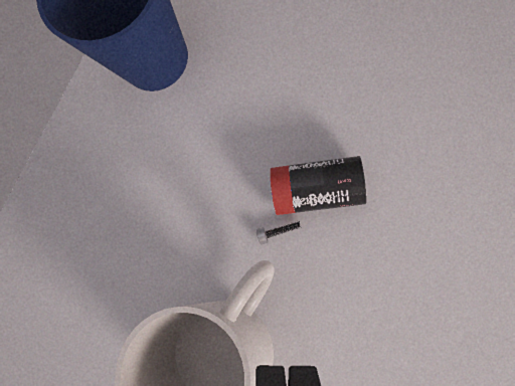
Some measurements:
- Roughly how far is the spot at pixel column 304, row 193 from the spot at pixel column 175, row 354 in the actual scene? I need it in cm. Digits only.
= 14
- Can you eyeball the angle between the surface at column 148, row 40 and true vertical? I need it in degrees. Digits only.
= 7
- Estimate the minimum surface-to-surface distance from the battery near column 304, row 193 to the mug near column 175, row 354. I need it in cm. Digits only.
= 4
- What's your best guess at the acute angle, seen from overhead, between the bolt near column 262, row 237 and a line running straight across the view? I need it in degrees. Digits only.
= 17
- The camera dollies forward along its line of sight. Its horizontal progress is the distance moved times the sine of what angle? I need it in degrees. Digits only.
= 14
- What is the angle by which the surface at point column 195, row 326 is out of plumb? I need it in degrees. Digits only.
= 90
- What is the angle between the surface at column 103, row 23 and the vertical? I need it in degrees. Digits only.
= 7
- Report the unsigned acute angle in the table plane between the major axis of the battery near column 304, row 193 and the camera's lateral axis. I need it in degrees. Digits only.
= 6
